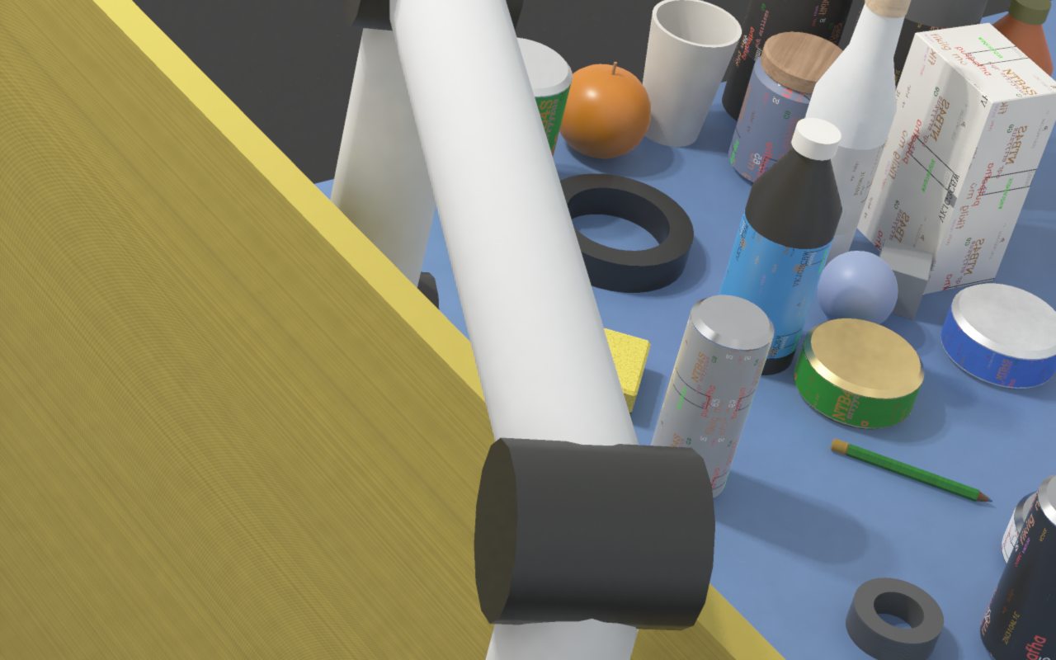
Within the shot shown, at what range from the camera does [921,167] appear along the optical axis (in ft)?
6.041

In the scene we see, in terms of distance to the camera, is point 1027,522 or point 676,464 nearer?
point 676,464

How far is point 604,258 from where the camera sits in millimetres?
1779

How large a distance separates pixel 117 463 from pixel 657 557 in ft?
1.966

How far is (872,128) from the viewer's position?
1776mm

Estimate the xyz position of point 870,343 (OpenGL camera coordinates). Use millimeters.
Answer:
(235, -9, -1743)

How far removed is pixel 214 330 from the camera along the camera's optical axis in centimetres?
135.3

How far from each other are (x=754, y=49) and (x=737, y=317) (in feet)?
1.505

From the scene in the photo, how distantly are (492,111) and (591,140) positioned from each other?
2.548ft

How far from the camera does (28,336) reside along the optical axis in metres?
1.539

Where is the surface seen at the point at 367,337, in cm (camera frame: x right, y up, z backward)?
(-7.8, -0.4, -123.2)

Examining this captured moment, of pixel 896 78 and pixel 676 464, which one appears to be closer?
pixel 676 464

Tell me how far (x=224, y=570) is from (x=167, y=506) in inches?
2.44

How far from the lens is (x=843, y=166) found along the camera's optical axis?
1793 millimetres

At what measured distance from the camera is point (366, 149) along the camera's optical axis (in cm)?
127.3

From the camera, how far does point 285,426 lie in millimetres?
1317
